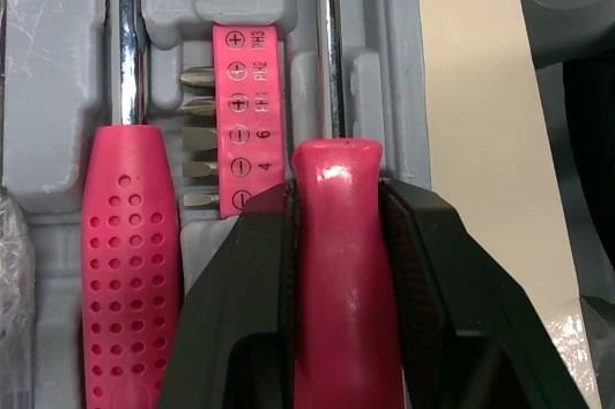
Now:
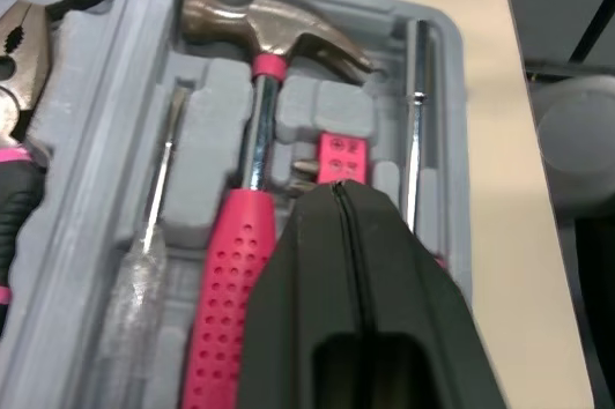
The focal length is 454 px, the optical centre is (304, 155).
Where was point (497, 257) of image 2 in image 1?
[469, 153]
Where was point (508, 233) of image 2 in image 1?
[481, 121]
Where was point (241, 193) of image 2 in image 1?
[110, 132]
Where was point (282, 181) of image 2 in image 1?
[169, 102]
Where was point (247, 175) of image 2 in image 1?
[115, 104]
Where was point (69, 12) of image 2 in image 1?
out of view
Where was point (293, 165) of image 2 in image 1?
[180, 79]
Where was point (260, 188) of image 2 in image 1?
[138, 120]
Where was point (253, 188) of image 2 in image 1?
[127, 122]
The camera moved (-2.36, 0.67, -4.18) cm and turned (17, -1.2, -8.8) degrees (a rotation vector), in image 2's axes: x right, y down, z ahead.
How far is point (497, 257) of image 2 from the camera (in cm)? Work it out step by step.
Same point in image 1: (469, 153)
Lens distortion: small
Corrected for the turn = (469, 153) rotated by (-17, 1.2, 8.8) degrees = (476, 320)
Shift in y = 320 - 257 = 63 px
Pixels from centre = 320 - 155 = 165 px
Depth = (focal length * move down - pixels from centre * move ahead) / shift = (454 * 0.67 - 165 * (-4.18)) / 63 = (304.18 - (-689.7)) / 63 = 993.88 / 63 = 15.8 cm
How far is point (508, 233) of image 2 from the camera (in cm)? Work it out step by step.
Same point in image 1: (481, 121)
Lens distortion: small
Corrected for the turn = (481, 121) rotated by (-17, 1.2, 8.8) degrees = (490, 287)
Shift in y = 287 - 233 = 54 px
Pixels from centre = 287 - 155 = 132 px
Depth = (focal length * move down - pixels from centre * move ahead) / shift = (454 * 0.67 - 132 * (-4.18)) / 54 = (304.18 - (-551.76)) / 54 = 855.94 / 54 = 15.9 cm
